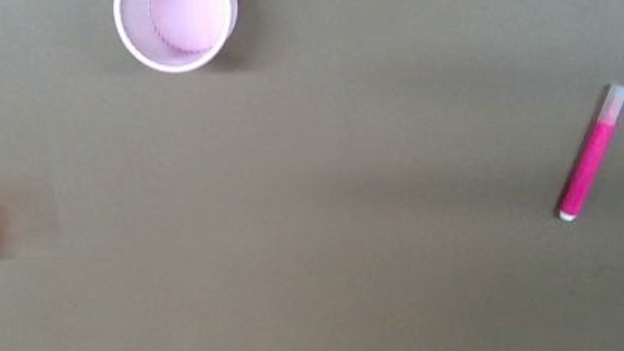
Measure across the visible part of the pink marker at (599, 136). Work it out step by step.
Physical size ≈ 13.3 cm
Edges: (565, 220), (620, 86)
Size in pixels = √((620 - 565)² + (220 - 86)²) = 145 px
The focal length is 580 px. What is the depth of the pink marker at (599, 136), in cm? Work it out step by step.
Depth = focal length · physical size / size in pixels = 580 · 13.3 / 145 = 53.2 cm
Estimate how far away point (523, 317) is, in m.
0.615
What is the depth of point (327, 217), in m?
0.589
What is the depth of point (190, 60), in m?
0.467
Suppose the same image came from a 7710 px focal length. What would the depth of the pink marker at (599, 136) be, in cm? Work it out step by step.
Depth = focal length · physical size / size in pixels = 7710 · 13.3 / 145 = 707.2 cm
